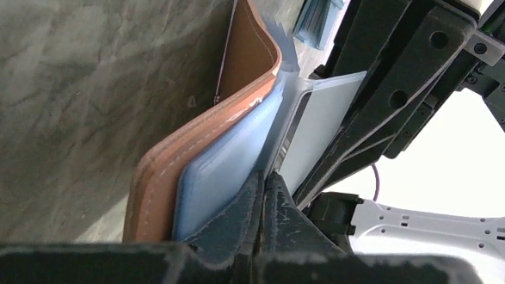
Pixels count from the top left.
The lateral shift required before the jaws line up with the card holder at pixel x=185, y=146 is 0.8 inches left.
